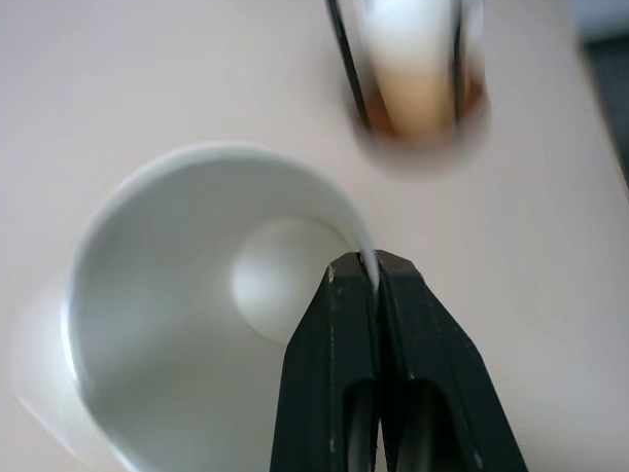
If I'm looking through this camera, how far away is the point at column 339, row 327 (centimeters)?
About 6.5 cm.
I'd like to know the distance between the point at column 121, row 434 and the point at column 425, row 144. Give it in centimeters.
Straight line: 26.9 cm.
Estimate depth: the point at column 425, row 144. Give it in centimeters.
29.5 cm from the camera.
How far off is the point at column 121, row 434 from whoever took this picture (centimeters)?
The camera is 7.8 cm from the point at column 121, row 434.
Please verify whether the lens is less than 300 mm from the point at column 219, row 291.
Yes.
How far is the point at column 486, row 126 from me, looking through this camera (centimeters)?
Depth: 28.9 cm.
